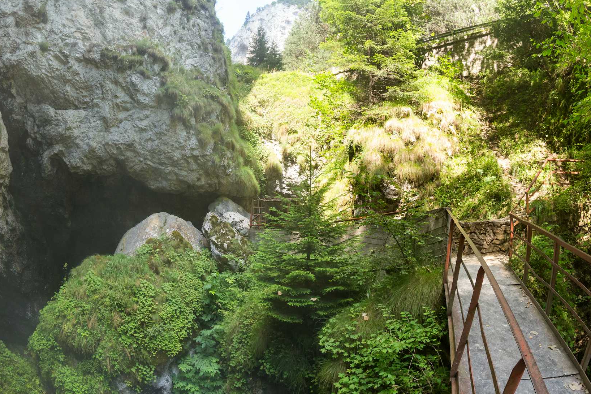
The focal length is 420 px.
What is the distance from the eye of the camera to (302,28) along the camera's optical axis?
1948 cm

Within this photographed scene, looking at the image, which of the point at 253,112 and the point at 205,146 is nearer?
the point at 205,146

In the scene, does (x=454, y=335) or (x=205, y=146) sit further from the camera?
(x=205, y=146)

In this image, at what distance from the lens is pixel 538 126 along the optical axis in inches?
372

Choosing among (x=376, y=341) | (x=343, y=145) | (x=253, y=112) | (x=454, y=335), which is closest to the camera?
(x=454, y=335)

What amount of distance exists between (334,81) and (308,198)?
24.5ft

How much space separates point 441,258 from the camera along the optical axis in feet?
19.9

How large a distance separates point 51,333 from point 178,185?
4.48 m

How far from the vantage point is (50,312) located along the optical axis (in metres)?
8.99

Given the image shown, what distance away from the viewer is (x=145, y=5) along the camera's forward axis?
1228 cm

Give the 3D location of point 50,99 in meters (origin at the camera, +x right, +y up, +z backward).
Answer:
(-6.01, 2.38, -10.70)

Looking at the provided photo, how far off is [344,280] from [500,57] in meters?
8.32

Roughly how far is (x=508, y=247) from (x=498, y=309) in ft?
8.78

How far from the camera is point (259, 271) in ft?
21.6

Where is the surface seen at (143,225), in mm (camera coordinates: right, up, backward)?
(-3746, -705, -10576)

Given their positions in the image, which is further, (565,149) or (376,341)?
(565,149)

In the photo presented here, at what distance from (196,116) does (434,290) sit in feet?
27.8

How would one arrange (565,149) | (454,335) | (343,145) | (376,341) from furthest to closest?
(343,145), (565,149), (376,341), (454,335)

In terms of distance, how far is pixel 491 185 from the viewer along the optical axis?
8354mm

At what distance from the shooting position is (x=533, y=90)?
995 centimetres

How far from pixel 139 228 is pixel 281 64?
912cm

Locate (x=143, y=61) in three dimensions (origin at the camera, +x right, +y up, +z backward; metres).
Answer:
(-3.92, 3.50, -11.27)

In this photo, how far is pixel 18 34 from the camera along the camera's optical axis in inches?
414
